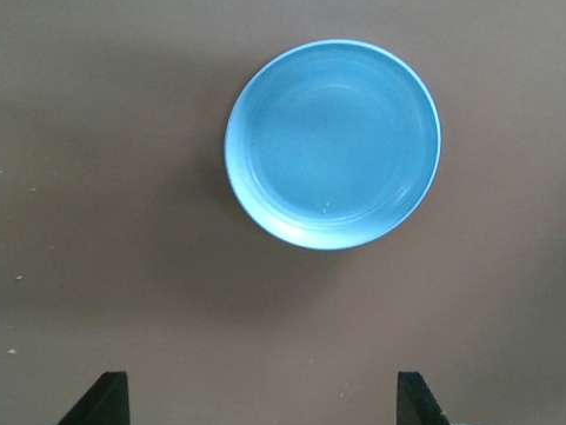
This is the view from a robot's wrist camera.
The photo places the surface at x=473, y=186 at a depth of 47 cm.
The photo places the surface at x=260, y=208 at a depth of 44 cm.
The photo places the surface at x=46, y=206 at a depth of 45 cm.
The photo places the surface at x=310, y=411 at a depth of 58 cm.
